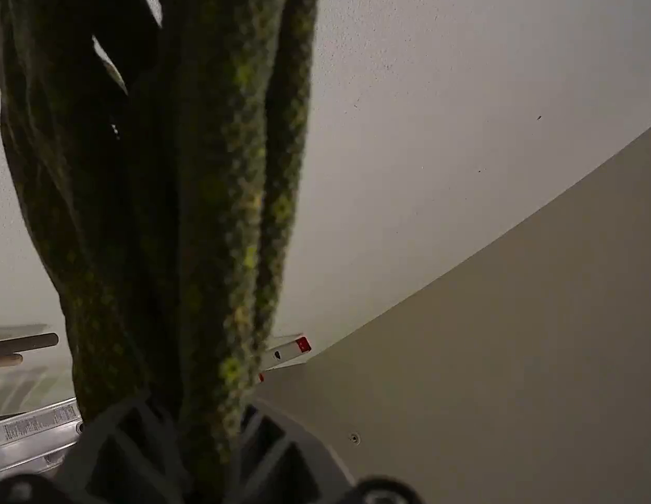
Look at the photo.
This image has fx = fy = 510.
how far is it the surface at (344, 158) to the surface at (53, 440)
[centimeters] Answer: Roughly 108.3cm in a straight line.
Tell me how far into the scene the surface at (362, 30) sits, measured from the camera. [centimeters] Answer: That's 79.3cm.
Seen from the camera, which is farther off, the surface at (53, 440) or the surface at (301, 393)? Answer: The surface at (301, 393) is further away.
